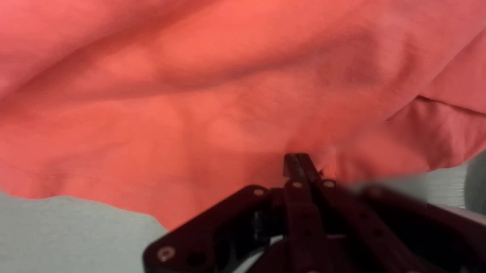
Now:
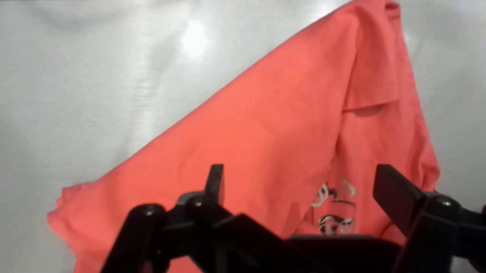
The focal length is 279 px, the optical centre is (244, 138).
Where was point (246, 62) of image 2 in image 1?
out of view
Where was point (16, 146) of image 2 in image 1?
out of view
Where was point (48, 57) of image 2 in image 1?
out of view
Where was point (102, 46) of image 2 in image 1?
out of view
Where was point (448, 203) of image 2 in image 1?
on the gripper
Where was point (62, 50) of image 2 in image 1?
out of view
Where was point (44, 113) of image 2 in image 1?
out of view
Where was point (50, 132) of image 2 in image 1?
out of view
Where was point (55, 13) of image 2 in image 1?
out of view
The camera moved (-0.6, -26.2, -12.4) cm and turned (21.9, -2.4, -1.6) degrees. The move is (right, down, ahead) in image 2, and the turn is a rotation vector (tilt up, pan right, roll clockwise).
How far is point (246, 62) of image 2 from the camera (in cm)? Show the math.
Match in image 1: out of view, so can't triangulate
Depth ≈ 29.5 cm
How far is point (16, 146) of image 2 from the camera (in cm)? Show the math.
Match in image 1: out of view, so can't triangulate
Depth ≈ 29.6 cm
